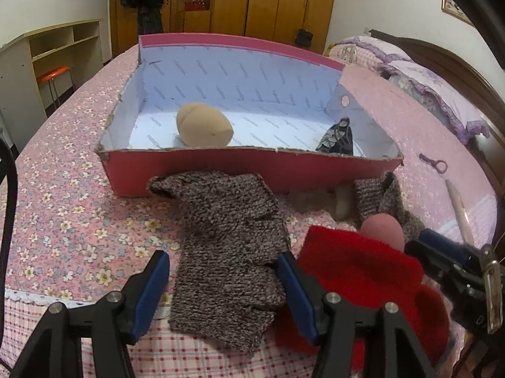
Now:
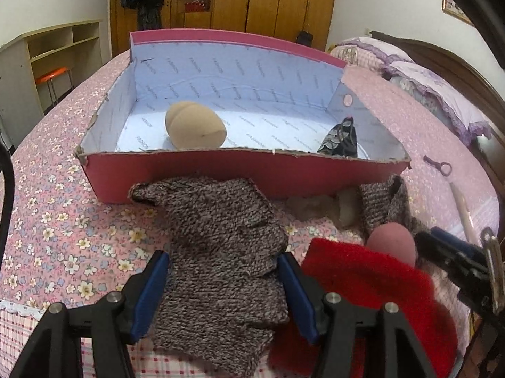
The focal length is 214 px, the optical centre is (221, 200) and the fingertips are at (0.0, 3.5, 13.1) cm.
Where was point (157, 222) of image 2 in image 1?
[171, 213]
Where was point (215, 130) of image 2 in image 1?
[224, 129]
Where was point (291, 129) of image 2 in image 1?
[292, 129]
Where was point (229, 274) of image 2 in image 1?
[234, 261]
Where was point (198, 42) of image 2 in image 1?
[205, 46]
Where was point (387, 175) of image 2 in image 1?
[381, 171]
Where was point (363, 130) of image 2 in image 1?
[359, 130]
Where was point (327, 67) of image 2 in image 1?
[326, 70]
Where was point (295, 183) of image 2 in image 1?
[295, 179]
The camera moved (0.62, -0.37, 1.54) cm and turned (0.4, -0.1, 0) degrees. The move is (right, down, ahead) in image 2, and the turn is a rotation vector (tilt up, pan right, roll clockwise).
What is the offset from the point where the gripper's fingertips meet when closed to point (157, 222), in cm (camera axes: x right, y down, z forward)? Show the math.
Match in image 1: (171, 213)
Lens distortion: too large to triangulate
Depth ≈ 13.6 cm
Right of the camera ≈ -4.2 cm
Down from the camera ≈ 1.5 cm
From the fingertips = (right, down, depth) - fingertips = (-4.2, 1.5, 13.6) - (0.0, 3.5, 13.1) = (-4.2, -2.0, 0.5) cm
Between the fingers? maybe
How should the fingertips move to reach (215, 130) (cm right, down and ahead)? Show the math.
Match in image 1: (224, 129)
Lens distortion: small
Corrected for the turn = (224, 129) rotated by (-0.4, 0.1, 0) degrees = (224, 131)
Disparity in x = 224 - 215 = 9 px, too small to triangulate
Depth ≈ 15.6 cm
Right of the camera ≈ -0.4 cm
Down from the camera ≈ -5.3 cm
From the fingertips = (right, down, depth) - fingertips = (-0.4, -5.3, 15.6) - (0.0, 3.5, 13.1) = (-0.4, -8.8, 2.5) cm
Between the fingers? no
